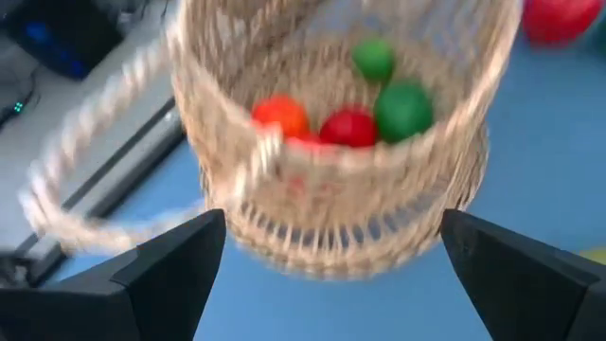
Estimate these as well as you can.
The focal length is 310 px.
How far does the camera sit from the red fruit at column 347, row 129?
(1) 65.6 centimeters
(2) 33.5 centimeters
(2) 33.5 centimeters
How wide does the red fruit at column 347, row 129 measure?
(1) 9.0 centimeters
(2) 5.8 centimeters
(2) 5.8 centimeters
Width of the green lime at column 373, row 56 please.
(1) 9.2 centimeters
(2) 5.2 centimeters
(2) 5.2 centimeters
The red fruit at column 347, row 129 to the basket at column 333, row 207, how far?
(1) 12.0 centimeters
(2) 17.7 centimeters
(1) 12.0 centimeters
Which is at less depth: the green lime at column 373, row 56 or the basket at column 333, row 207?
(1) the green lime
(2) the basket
(2) the basket
